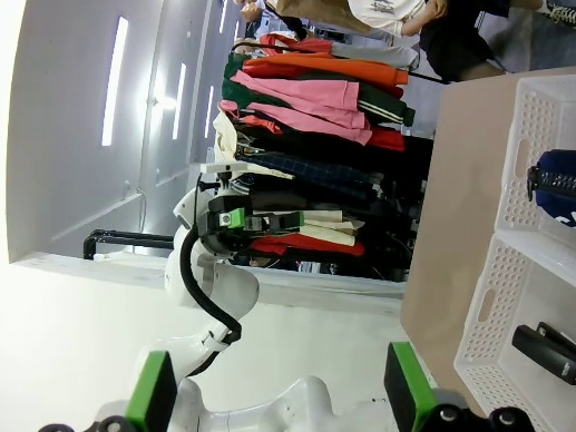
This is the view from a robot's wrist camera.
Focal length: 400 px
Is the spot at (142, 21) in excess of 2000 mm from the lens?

yes

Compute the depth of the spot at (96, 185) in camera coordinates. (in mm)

2802 mm

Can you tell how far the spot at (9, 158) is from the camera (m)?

1.661 m

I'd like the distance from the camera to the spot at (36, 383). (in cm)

179.4 cm

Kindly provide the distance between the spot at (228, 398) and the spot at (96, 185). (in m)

1.843 m

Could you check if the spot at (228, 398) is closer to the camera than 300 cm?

yes

